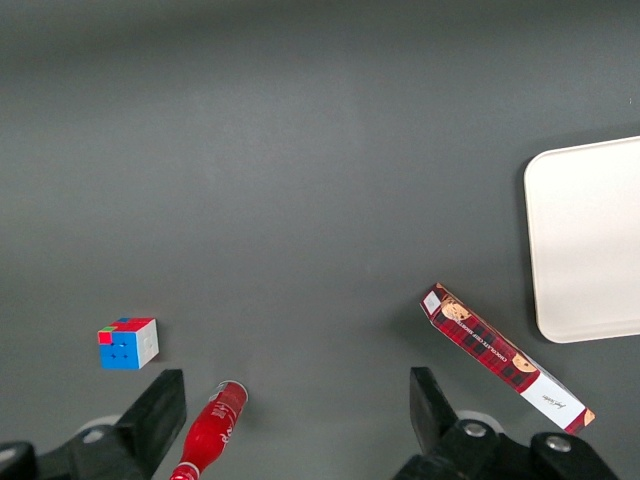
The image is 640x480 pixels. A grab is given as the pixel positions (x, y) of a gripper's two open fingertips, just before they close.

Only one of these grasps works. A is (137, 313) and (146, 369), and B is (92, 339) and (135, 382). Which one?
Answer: A

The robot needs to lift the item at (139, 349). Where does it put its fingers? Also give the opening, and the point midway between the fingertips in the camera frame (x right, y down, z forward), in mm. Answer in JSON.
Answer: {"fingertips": [[108, 320], [154, 361]], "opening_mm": 89, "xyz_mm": [-281, 141, 566]}

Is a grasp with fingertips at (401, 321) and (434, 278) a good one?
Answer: No

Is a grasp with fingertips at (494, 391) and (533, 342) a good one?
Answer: Yes

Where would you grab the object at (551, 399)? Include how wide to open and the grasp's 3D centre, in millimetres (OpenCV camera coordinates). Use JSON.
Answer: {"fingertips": [[488, 375], [519, 342]], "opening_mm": 59, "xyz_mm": [232, 145, 494]}

